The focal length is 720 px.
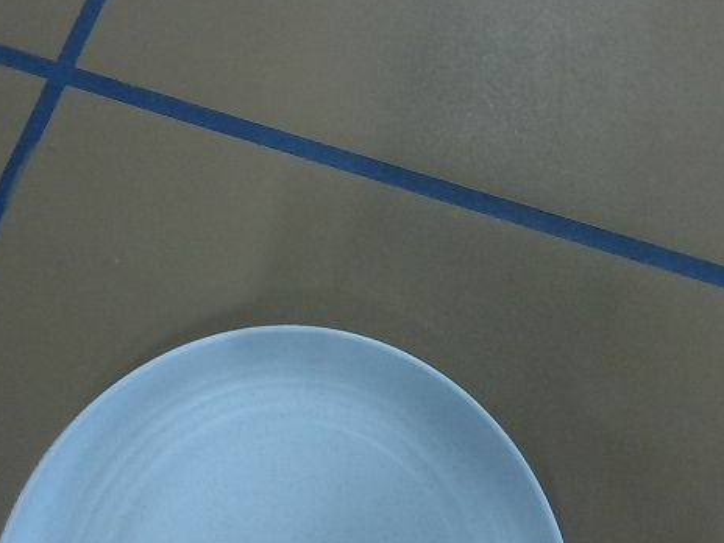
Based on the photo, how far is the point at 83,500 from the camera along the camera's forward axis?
30.8 centimetres

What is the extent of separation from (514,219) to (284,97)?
128 millimetres

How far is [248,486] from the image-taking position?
31.7 cm

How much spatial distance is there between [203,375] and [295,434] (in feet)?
0.156

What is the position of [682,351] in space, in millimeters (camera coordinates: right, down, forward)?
(146, 37, 328)

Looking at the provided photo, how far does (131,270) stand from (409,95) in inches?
6.21

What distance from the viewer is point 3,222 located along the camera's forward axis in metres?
0.347

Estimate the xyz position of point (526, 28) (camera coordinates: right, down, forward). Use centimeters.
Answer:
(8.3, -12.3, 35.8)

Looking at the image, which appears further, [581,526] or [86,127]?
[86,127]

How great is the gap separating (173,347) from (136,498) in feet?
0.215

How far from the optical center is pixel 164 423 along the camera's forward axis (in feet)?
1.031

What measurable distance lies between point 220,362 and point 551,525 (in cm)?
15.1

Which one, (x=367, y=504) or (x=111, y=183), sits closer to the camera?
(x=367, y=504)

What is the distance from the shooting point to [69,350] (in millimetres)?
335

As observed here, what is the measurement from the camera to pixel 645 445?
322mm

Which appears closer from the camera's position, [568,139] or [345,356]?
[345,356]

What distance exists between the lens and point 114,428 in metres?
0.310

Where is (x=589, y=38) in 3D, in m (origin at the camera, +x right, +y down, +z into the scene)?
(0.115, -0.118, 0.356)

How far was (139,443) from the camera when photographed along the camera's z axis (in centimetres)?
31.3

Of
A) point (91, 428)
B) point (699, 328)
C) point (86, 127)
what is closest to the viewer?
point (91, 428)

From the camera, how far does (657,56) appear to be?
1.159 ft

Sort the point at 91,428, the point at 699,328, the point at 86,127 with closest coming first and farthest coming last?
the point at 91,428, the point at 699,328, the point at 86,127

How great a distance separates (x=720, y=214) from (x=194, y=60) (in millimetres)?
268
